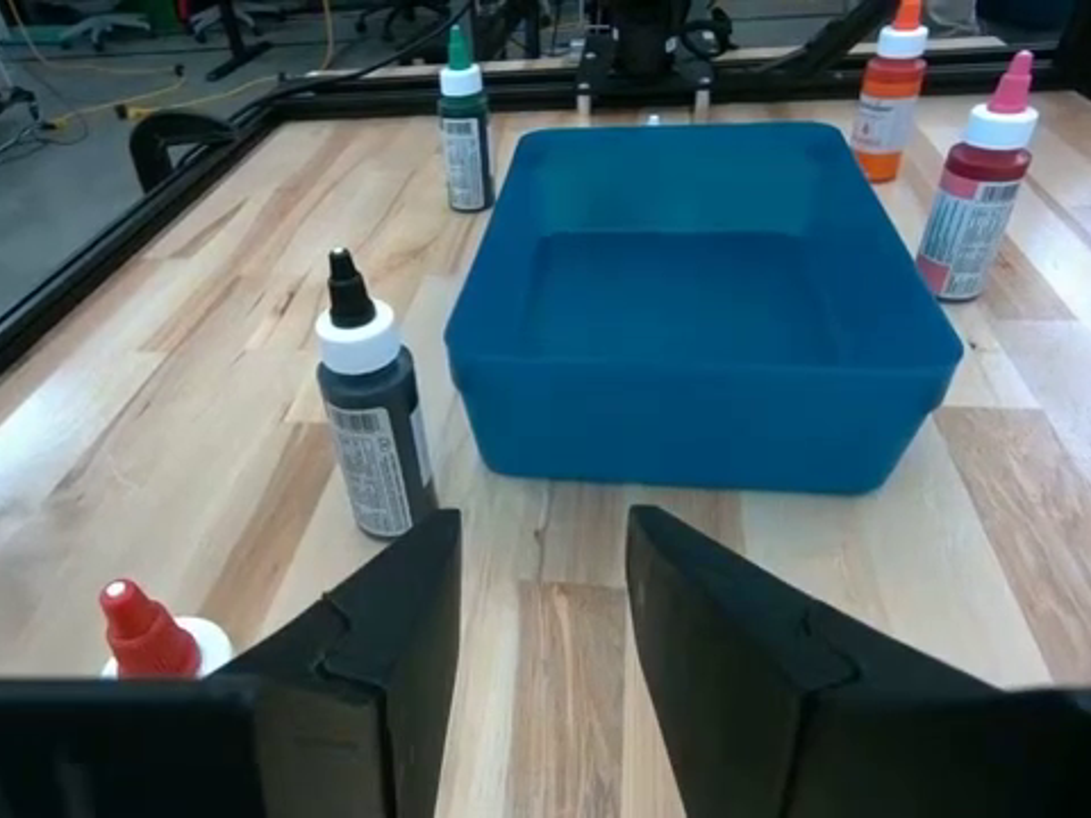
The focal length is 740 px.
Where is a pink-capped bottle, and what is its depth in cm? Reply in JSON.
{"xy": [989, 160], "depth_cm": 34.7}
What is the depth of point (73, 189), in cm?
300.2
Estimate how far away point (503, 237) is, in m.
0.404
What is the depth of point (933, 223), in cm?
38.2
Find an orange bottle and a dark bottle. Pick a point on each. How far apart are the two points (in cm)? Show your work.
Orange bottle: at (898, 67), depth ≈ 47.3 cm
Dark bottle: at (364, 373), depth ≈ 25.2 cm
Gap across the image ≈ 37.6 cm
Depth gap = 47.3 − 25.2 = 22.1 cm
Distance = √(gap across the image² + depth gap²) = √(37.6² + 22.1²) = 43.6 cm
